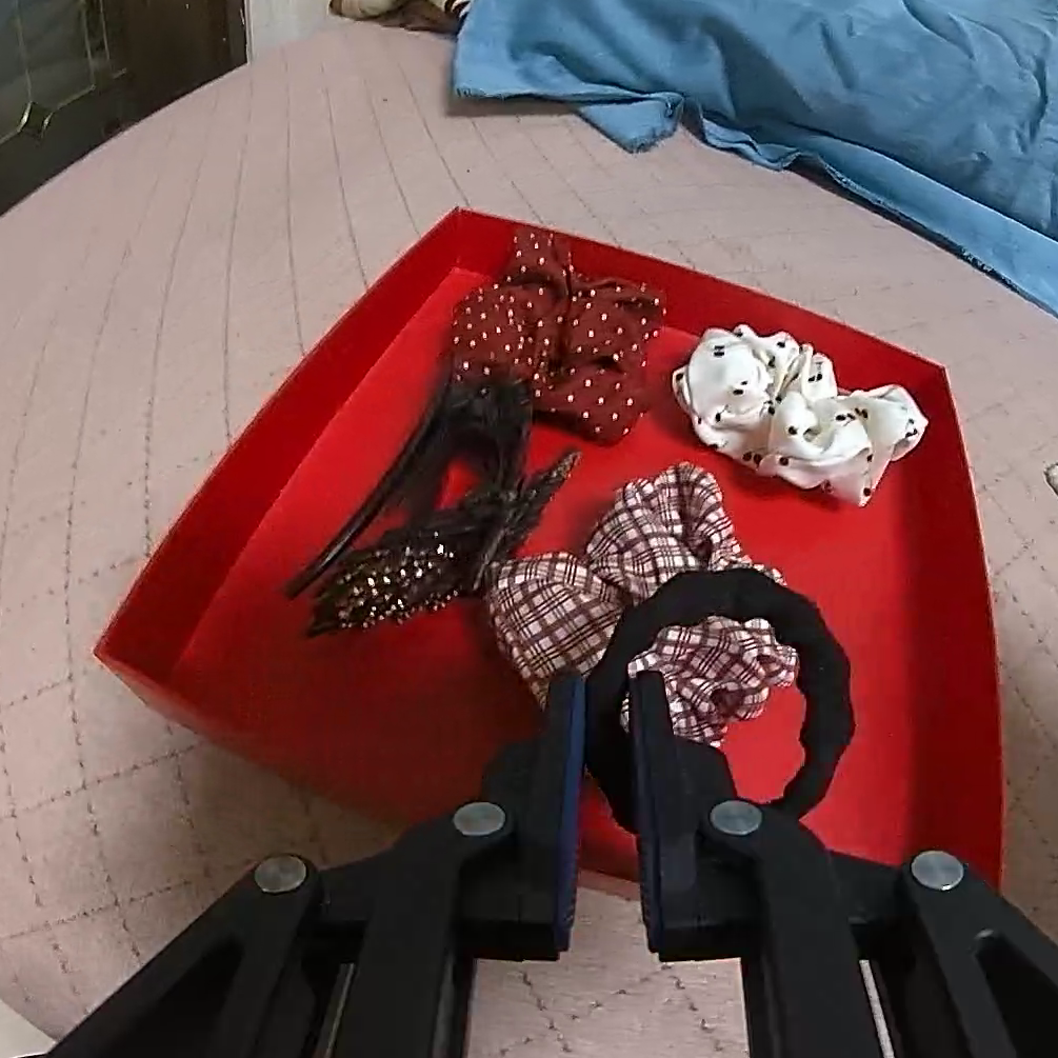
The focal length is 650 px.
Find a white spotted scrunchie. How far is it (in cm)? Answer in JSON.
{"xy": [800, 415], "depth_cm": 20.9}
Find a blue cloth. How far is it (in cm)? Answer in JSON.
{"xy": [984, 62], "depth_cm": 35.5}
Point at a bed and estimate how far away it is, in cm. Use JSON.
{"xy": [90, 325], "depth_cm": 23.1}
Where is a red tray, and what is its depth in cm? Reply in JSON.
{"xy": [963, 662], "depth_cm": 18.3}
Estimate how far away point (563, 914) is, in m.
0.068
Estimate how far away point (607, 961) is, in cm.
13.5
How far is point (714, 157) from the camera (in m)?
0.442
